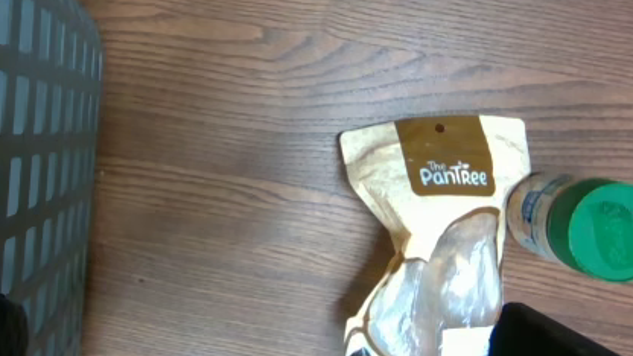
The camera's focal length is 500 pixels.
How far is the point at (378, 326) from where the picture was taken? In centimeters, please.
around 37.8 cm
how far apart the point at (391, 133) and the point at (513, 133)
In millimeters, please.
around 102 mm
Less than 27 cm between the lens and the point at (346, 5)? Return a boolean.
false
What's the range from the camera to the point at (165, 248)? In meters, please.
around 0.401 m
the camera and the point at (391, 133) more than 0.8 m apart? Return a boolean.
false
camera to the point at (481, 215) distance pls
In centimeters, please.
around 38.6 cm
